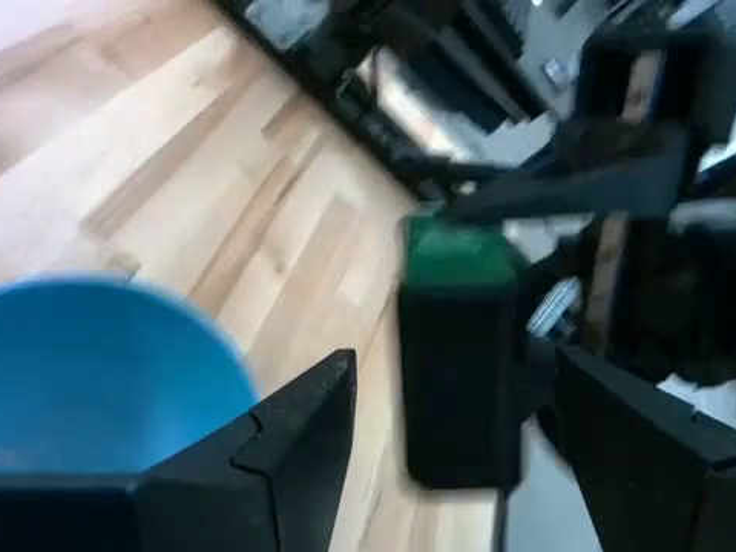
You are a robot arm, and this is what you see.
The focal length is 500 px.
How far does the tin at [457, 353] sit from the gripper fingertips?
0.003 meters.
